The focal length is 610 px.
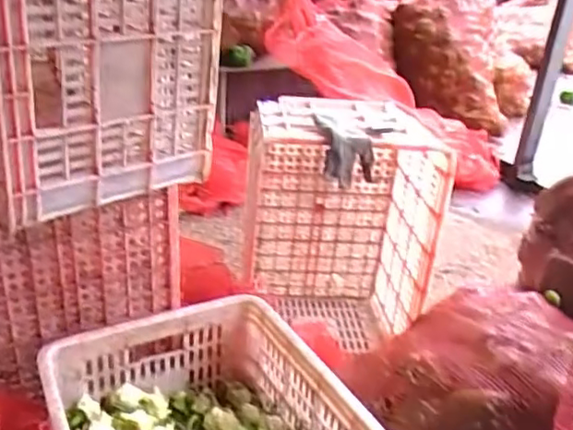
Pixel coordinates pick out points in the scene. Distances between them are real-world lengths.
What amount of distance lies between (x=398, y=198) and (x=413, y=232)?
5.38 inches

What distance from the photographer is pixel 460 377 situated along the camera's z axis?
85.4cm

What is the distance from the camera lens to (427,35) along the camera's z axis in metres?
2.424

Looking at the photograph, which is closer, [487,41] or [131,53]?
[131,53]

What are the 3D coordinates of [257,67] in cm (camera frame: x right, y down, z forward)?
(-10.9, -56.0, 231.2)

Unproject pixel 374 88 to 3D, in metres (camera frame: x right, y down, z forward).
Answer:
(0.333, -0.483, 2.334)

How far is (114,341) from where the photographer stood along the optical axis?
896mm

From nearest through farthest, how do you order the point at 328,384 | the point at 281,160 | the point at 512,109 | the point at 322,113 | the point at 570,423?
the point at 570,423 → the point at 328,384 → the point at 322,113 → the point at 281,160 → the point at 512,109

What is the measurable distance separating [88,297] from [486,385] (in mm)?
599

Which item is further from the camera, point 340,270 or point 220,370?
point 340,270

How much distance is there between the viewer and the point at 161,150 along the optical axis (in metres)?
0.788

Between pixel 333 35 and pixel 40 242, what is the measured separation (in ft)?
5.446

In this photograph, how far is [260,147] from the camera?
1.104m

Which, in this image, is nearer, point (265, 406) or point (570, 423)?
point (570, 423)

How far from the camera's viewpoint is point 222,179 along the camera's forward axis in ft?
6.420

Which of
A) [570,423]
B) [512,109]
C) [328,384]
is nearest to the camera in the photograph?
[570,423]

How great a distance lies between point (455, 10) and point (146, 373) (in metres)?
1.916

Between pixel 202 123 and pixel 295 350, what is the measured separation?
0.354m

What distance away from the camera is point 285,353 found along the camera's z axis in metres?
0.922

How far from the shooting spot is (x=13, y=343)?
2.957 ft

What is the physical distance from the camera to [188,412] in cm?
93.9

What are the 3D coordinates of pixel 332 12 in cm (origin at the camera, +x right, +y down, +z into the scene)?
(21.0, -92.6, 279.5)

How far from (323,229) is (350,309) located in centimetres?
19.8
